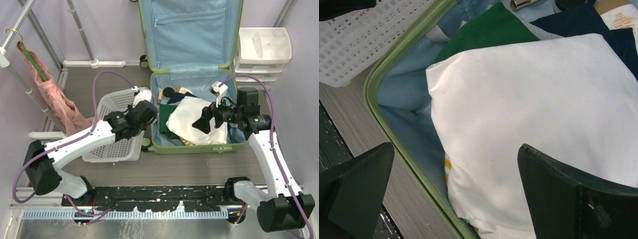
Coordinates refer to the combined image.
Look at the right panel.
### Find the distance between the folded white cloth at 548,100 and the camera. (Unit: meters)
Approx. 0.237 m

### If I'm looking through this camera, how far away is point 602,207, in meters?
Approx. 0.066 m

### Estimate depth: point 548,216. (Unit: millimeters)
Approx. 103 mm

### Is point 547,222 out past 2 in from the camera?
Yep

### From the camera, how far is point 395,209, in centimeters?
Approx. 36.4 cm

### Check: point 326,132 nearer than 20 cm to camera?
Nope

